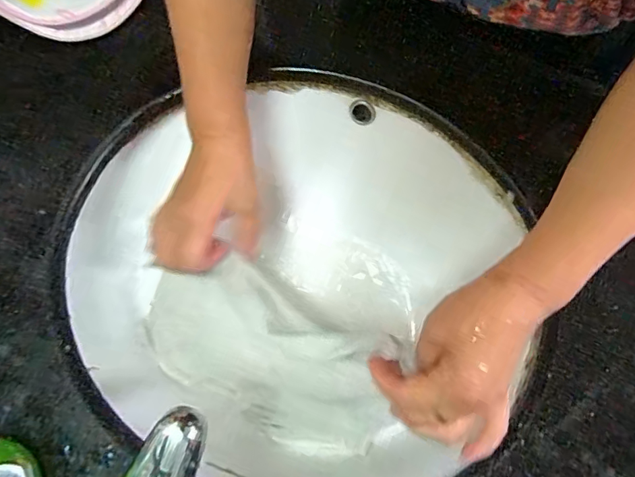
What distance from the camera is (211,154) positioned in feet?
1.372

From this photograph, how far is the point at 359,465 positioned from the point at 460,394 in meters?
0.214

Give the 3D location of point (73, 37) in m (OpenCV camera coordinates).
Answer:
(-0.238, -0.202, 0.492)

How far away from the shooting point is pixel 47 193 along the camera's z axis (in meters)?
0.466

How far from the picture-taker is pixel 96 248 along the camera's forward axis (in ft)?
1.620

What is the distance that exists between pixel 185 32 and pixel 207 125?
0.249ft

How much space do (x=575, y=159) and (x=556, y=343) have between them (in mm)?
150

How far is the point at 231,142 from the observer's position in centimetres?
41.9

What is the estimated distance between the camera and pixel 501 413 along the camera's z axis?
0.335 meters

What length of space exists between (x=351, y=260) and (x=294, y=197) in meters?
0.098

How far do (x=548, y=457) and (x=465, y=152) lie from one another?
0.872 ft

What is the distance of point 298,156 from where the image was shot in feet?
1.809

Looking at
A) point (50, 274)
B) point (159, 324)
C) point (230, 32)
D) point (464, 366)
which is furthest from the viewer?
point (159, 324)

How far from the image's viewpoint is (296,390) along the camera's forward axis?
0.451 meters

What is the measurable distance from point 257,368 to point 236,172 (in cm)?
19.1

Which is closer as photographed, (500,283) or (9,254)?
(500,283)

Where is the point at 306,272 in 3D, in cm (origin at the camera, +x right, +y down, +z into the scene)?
(-0.9, 3.6, 54.2)

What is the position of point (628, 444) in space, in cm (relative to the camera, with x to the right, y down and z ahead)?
(23.6, 15.5, 34.6)

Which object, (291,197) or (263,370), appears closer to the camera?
(263,370)

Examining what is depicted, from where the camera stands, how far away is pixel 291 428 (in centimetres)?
49.7

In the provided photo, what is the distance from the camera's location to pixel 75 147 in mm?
475

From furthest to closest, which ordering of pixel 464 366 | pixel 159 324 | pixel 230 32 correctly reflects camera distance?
1. pixel 159 324
2. pixel 230 32
3. pixel 464 366

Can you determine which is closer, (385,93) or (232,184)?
(232,184)
